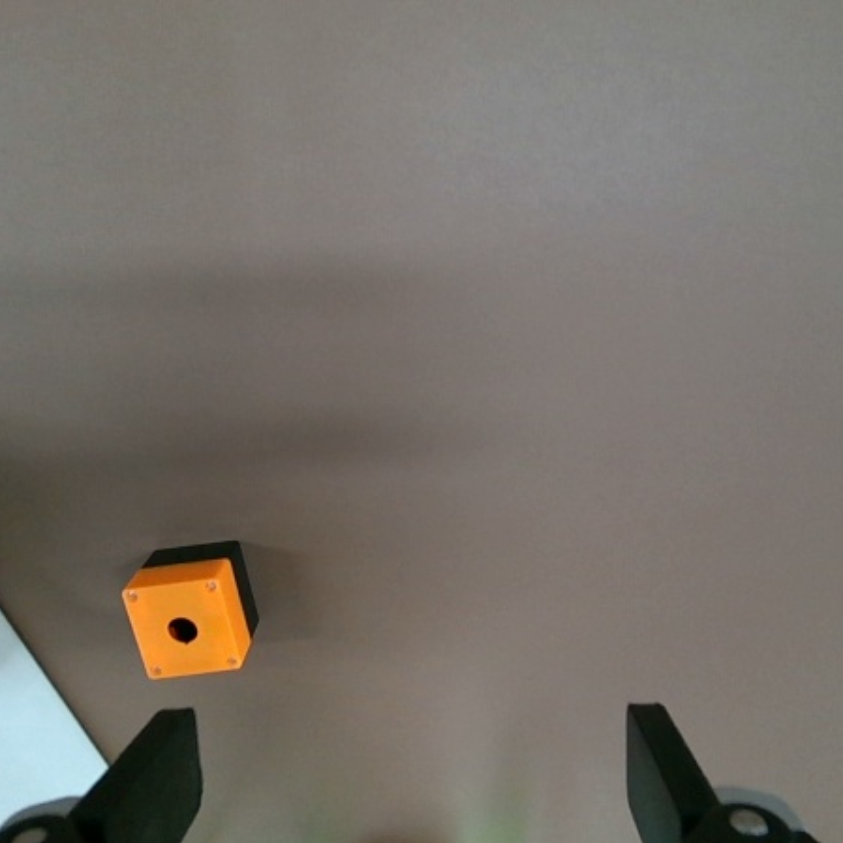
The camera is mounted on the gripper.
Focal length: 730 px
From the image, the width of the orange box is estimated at nine centimetres.
